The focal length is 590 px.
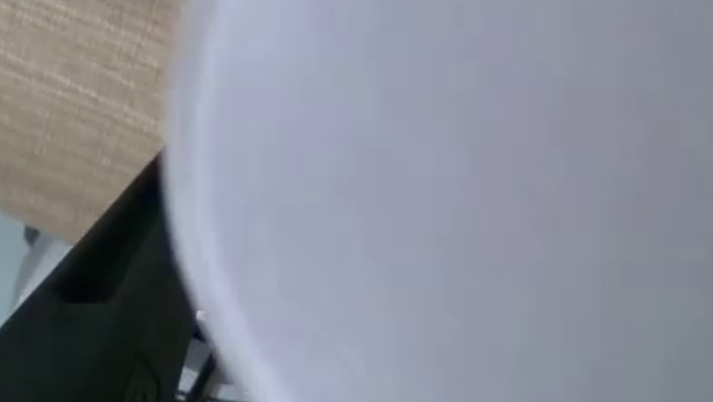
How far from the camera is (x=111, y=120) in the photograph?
0.655 feet

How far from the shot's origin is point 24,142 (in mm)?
208

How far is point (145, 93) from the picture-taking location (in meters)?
0.195

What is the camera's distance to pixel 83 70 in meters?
0.197

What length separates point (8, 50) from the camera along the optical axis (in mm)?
201

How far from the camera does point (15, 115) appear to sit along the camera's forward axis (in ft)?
0.676

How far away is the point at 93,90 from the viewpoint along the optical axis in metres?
0.198

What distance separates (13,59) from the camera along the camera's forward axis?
0.660 ft
